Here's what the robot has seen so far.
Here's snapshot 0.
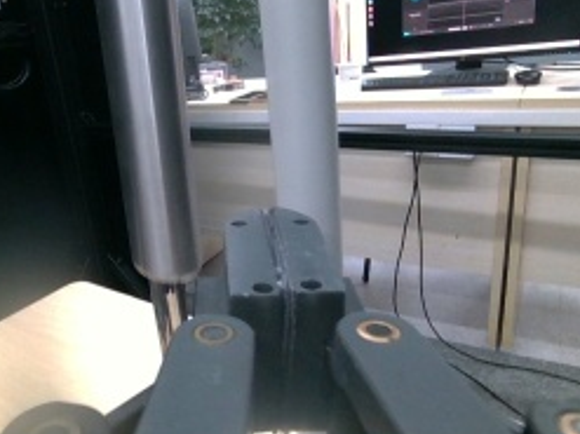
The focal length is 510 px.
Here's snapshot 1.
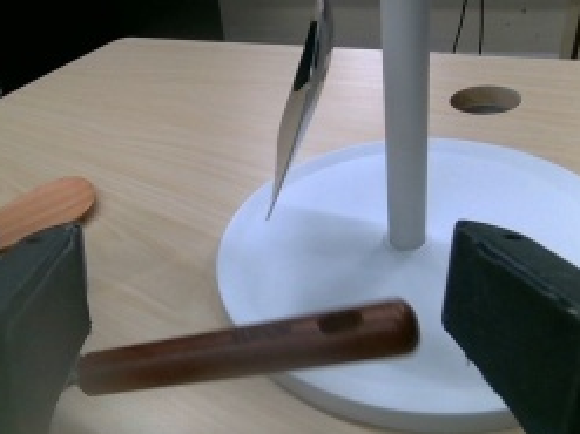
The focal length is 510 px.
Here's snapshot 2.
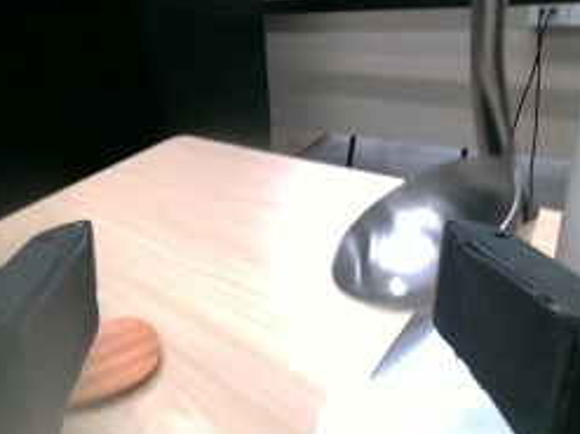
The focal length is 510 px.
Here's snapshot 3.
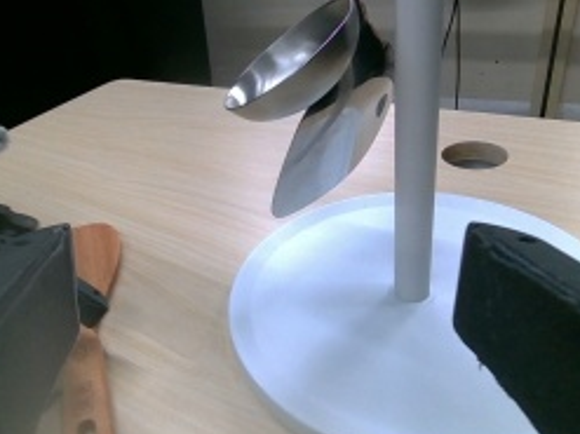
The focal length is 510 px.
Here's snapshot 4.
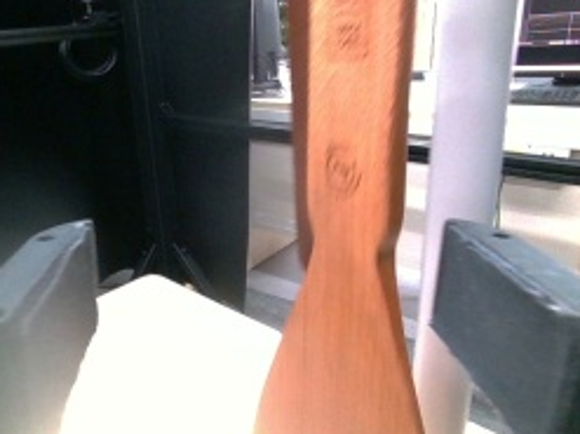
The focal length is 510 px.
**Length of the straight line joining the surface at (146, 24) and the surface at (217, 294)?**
Best guess: 2.9 feet.

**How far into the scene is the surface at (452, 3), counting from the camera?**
Close to 0.4 feet.

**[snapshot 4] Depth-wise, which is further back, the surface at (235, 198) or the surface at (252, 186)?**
The surface at (252, 186) sits farther back.

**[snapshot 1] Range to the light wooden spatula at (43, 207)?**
That's 1.2 feet.

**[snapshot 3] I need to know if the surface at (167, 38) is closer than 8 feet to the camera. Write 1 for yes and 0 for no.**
1

